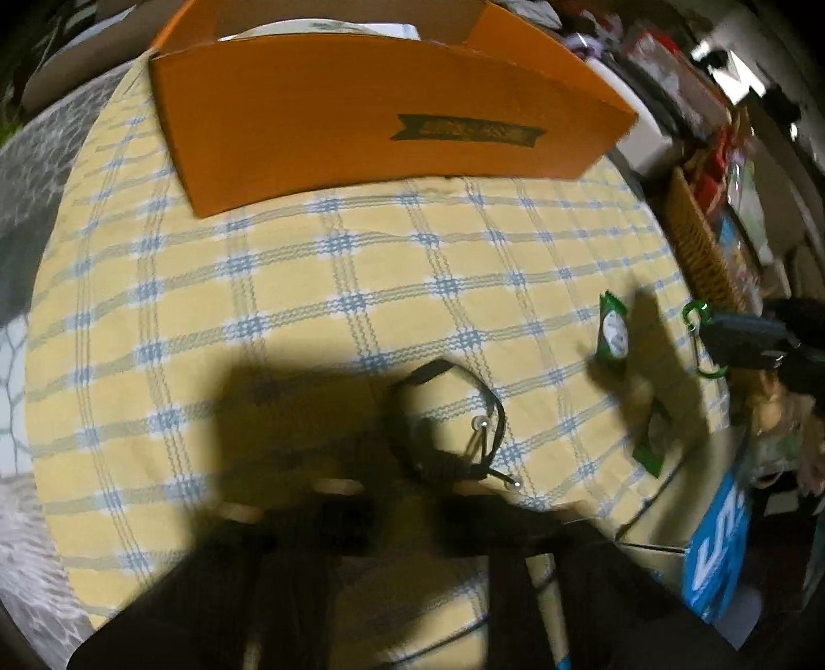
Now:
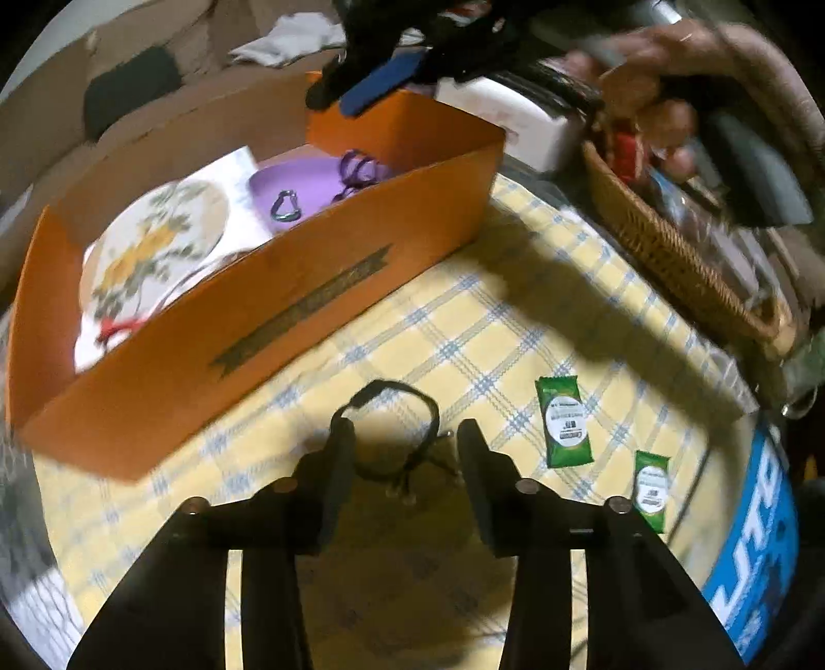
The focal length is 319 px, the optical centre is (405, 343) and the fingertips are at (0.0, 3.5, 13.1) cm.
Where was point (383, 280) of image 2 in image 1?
[519, 159]
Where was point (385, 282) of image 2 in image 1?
[518, 163]
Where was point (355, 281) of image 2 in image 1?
[512, 141]
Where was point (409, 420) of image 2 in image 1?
[508, 264]
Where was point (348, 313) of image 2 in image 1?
[482, 168]
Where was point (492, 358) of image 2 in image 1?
[574, 260]
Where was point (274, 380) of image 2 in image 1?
[404, 181]
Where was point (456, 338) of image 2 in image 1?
[551, 232]
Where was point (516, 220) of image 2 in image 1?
[608, 189]
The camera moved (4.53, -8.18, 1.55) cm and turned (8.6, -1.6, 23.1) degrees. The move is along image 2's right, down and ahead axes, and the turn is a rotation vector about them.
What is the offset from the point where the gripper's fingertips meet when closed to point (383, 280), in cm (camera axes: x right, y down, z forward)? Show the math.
In image 1: (519, 159)
Lens distortion: too large to triangulate
Depth ≈ 18.1 cm
Right of the camera = (x − centre x) × depth / focal length = (383 − 405) × 18.1 / 319 = -1.2 cm
Down from the camera = (y − centre y) × depth / focal length = (280 − 343) × 18.1 / 319 = -3.6 cm
Offset = (right, down, depth) − fingertips = (-1.2, -3.6, 18.1) − (0.0, 3.5, 13.1) = (-1.2, -7.1, 5.0) cm
Would the fingertips close on that exact spot? no
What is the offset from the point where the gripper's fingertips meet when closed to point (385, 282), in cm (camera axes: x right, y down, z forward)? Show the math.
In image 1: (518, 163)
Lens distortion: too large to triangulate
Depth ≈ 18.6 cm
Right of the camera = (x − centre x) × depth / focal length = (385 − 405) × 18.6 / 319 = -1.2 cm
Down from the camera = (y − centre y) × depth / focal length = (282 − 343) × 18.6 / 319 = -3.6 cm
Offset = (right, down, depth) − fingertips = (-1.2, -3.6, 18.6) − (0.0, 3.5, 13.1) = (-1.2, -7.1, 5.5) cm
Would the fingertips close on that exact spot? no
